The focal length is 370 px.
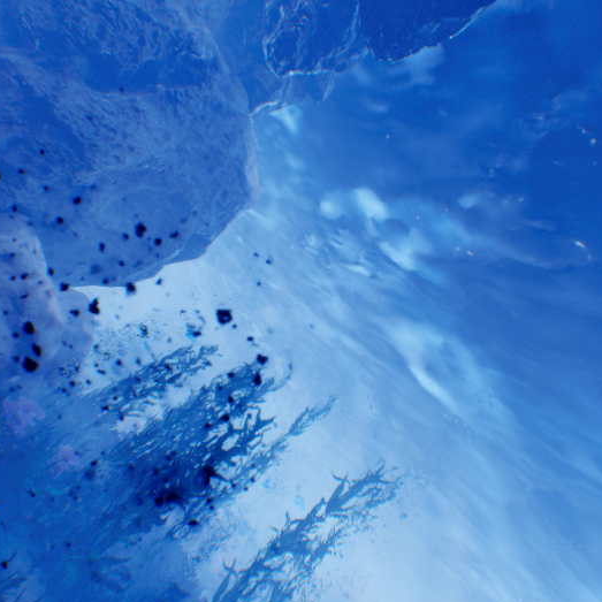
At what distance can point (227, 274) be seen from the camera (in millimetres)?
32155

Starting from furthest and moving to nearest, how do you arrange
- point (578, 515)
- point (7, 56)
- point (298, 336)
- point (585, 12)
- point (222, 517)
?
point (222, 517)
point (298, 336)
point (578, 515)
point (7, 56)
point (585, 12)

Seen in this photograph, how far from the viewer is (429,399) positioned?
16.4 meters

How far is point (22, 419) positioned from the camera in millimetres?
9094

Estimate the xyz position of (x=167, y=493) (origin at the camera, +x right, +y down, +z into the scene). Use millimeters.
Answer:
(-3149, 4565, 9043)

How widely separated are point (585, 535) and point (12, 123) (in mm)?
20733

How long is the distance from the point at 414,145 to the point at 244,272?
1942 cm

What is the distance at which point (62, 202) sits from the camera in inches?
381

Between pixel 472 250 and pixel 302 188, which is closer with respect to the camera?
pixel 472 250

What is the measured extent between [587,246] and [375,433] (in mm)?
18153

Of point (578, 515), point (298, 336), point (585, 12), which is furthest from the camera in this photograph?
point (298, 336)

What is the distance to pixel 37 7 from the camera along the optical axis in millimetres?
7767

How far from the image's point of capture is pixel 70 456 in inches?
380

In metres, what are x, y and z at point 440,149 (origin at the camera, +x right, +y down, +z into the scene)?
(3.84, -4.18, 9.84)

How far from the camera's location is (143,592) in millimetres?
10370

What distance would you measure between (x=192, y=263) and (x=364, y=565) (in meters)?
44.1

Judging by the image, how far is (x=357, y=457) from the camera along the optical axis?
93.9ft

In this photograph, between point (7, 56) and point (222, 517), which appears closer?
point (7, 56)

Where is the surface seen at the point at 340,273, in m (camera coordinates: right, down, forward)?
(1.88, -1.31, 17.23)

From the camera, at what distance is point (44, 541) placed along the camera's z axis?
27.5ft

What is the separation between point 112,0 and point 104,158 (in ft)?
10.9

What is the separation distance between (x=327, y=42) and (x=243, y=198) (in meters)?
5.21

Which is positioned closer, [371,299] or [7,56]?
[7,56]
